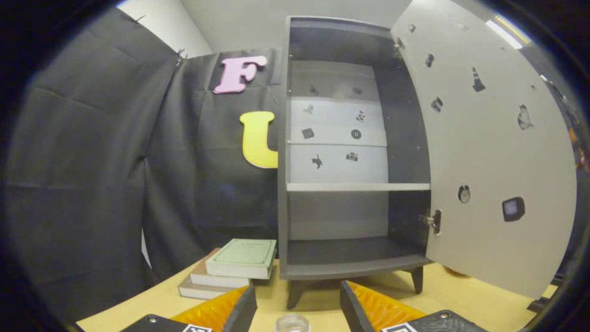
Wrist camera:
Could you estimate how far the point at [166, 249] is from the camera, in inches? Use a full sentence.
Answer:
The depth of the point at [166, 249] is 30.0 in.
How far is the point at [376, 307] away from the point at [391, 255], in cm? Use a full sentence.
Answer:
Between the point at [376, 307] and the point at [391, 255], the distance is 42.7 cm.
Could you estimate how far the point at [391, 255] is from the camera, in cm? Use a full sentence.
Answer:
The point at [391, 255] has a depth from the camera of 42.6 cm.
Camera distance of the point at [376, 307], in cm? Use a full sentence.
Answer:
The point at [376, 307] has a depth from the camera of 8.6 cm.
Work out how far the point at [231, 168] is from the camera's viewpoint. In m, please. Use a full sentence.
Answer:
From the viewpoint of this photo, the point at [231, 168] is 0.883 m away.
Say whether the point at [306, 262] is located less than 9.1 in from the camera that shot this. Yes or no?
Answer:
No.
